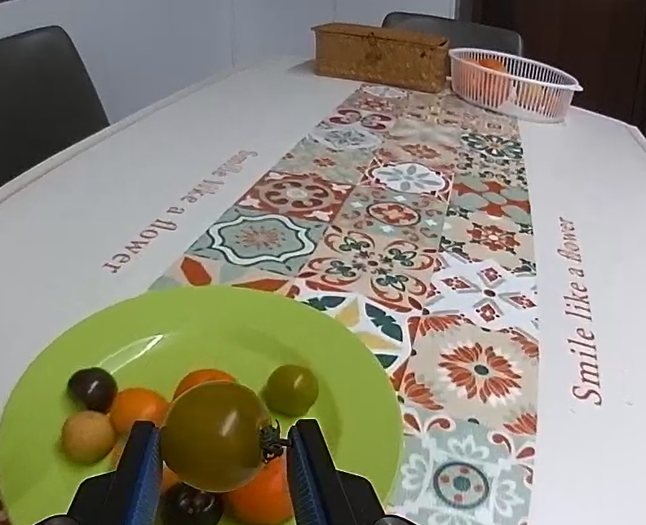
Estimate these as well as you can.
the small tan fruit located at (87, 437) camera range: 8.6 inches.
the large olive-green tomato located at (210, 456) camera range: 4.2 inches.
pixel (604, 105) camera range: 78.2 inches.
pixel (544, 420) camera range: 11.2 inches.
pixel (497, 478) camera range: 9.8 inches.
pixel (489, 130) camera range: 28.8 inches.
